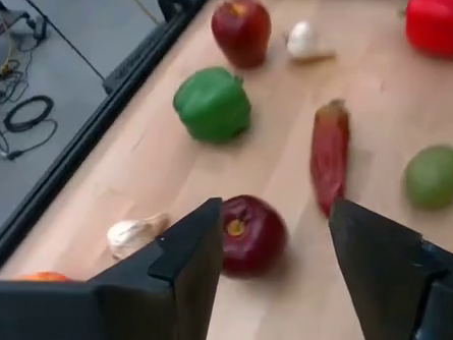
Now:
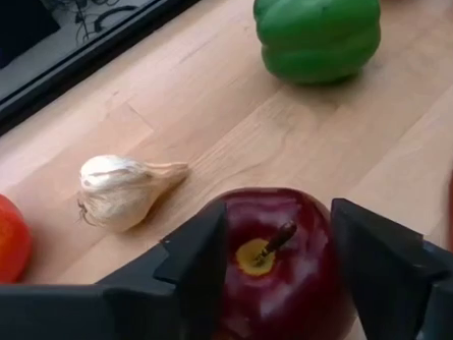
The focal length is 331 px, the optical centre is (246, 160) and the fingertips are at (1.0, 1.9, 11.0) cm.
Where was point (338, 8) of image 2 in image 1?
[221, 98]
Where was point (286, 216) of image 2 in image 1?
[242, 206]
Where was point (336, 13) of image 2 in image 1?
[221, 101]
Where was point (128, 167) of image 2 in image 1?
[136, 224]
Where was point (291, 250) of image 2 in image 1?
[249, 219]
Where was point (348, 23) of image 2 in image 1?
[229, 104]
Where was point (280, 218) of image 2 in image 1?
[239, 208]
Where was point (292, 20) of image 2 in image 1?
[199, 111]
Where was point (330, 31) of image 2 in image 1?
[221, 111]
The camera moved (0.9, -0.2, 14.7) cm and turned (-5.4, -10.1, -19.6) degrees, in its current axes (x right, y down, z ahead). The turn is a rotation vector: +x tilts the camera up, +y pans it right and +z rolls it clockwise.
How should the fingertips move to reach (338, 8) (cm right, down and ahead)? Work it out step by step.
Same point in image 1: (221, 98)
Lens distortion: small
With the camera's turn undone = (221, 98) rotated by (5.4, 10.1, 19.6) degrees = (307, 70)
Parallax in y = 70 − 8 = 62 px
Pixels from centre = 70 − 160 = -90 px
Depth = (focal length × move down − pixels from centre × move ahead) ÷ parallax = (331 × (-0.2) − (-90) × 14.7) ÷ 62 = (-66.2 − (-1323)) ÷ 62 = 1256.8 ÷ 62 = 20.3 cm
Right of the camera = (x − centre x) × depth ÷ focal length = (338 − 246) × 20.3 ÷ 331 = 5.6 cm
Down from the camera = (y − centre y) × depth ÷ focal length = (8 − 160) × 20.3 ÷ 331 = -9.3 cm
From the fingertips = (right, down, depth) − fingertips = (5.6, -9.3, 20.3) − (1.0, 1.9, 11.0) = (4.6, -11.2, 9.3) cm
Would closing now pinch that exact spot? no
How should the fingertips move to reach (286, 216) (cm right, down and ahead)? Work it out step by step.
Same point in image 1: (242, 206)
Lens distortion: small
With the camera's turn undone = (242, 206) rotated by (5.4, 10.1, 19.6) degrees = (289, 181)
Parallax in y = 181 − 216 = -35 px
Pixels from centre = 181 − 160 = 21 px
Depth = (focal length × move down − pixels from centre × move ahead) ÷ parallax = (331 × (-0.2) − 21 × 14.7) ÷ (-35) = (-66.2 − 308.7) ÷ (-35) = -374.9 ÷ (-35) = 10.7 cm
Right of the camera = (x − centre x) × depth ÷ focal length = (286 − 246) × 10.7 ÷ 331 = 1.3 cm
Down from the camera = (y − centre y) × depth ÷ focal length = (216 − 160) × 10.7 ÷ 331 = 1.8 cm
From the fingertips = (right, down, depth) − fingertips = (1.3, 1.8, 10.7) − (1.0, 1.9, 11.0) = (0.3, -0.1, -0.3) cm
Would closing now pinch that exact spot? yes
